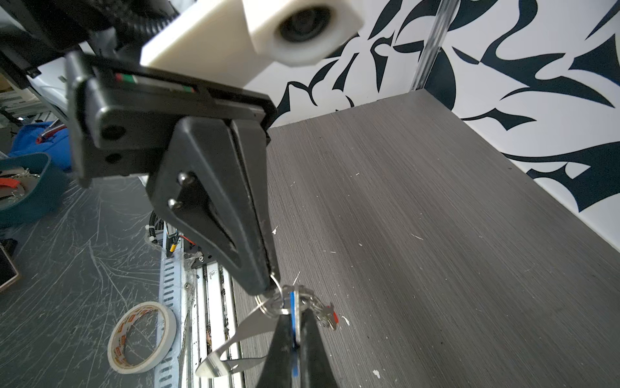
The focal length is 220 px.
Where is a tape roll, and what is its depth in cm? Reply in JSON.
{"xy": [119, 364], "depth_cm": 32.1}
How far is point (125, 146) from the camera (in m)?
0.09
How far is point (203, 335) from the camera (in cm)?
36.0
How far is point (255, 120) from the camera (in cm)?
12.1
